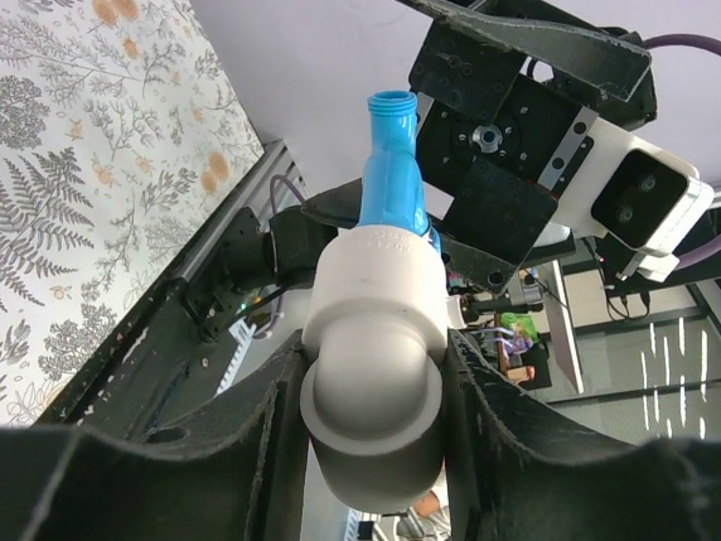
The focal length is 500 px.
Question: The white elbow fitting at (377, 370) and the spot at pixel (82, 400): distance?
Answer: Around 37.8 cm.

Question: Give the depth of the white elbow fitting at (377, 370) relative to the camera.
Answer: Its depth is about 10.6 cm.

Question: What depth does the camera see the spot at pixel (609, 368) at?
Answer: Around 415.3 cm.

Question: Which is the far one, the spot at pixel (570, 221) or the spot at pixel (57, 211)?
Answer: Probably the spot at pixel (57, 211).

Question: How far does the camera sit from the spot at pixel (82, 400)?
Answer: The spot at pixel (82, 400) sits about 39.9 cm away.

Question: Depth of the spot at pixel (349, 502) from the viewer?
Answer: Estimated at 11.5 cm.

